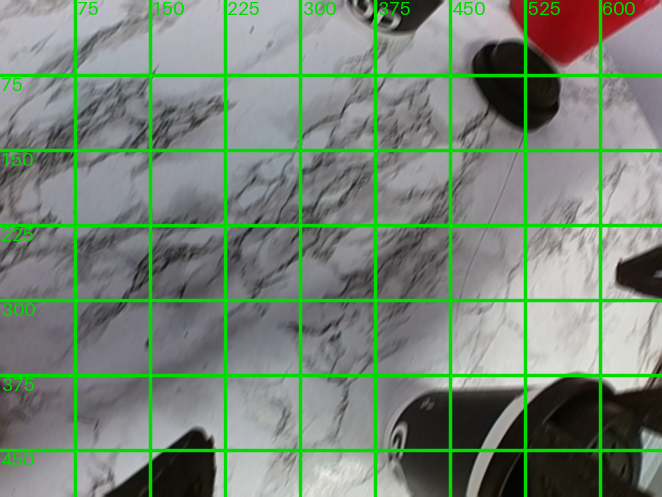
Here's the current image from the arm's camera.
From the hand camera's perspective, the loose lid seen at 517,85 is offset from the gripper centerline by 10.0cm up.
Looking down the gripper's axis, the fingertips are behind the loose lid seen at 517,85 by 24.6cm.
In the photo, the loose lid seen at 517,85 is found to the right of the gripper.
